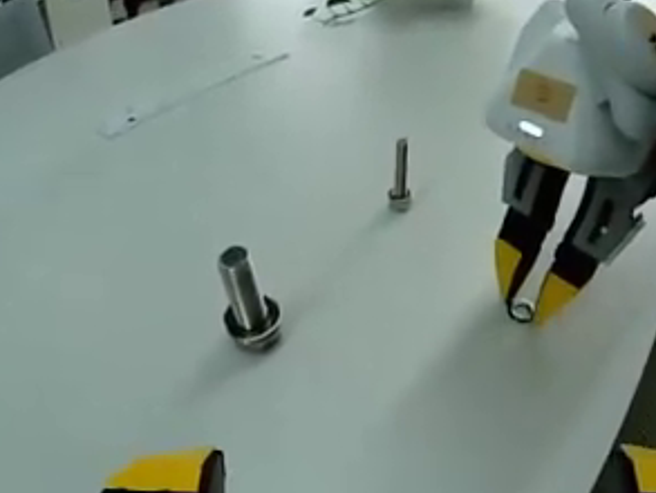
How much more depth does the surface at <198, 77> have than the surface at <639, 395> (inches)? Approx. 15.3 inches
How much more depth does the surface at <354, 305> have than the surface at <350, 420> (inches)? Approx. 2.3 inches
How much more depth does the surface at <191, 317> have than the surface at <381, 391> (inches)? Approx. 2.0 inches
